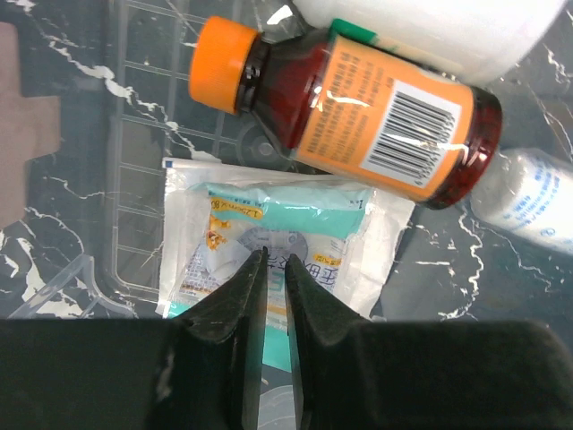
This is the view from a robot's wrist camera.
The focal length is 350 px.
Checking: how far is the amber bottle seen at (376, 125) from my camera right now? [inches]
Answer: about 4.2 inches
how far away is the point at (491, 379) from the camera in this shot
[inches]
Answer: about 1.2 inches
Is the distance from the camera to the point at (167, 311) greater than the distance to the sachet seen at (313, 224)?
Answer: yes
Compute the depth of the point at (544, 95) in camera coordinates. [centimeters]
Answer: about 14.3 centimeters
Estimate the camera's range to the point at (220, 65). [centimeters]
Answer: about 10.9 centimeters
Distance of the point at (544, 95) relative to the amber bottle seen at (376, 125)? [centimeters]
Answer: about 9.1 centimeters
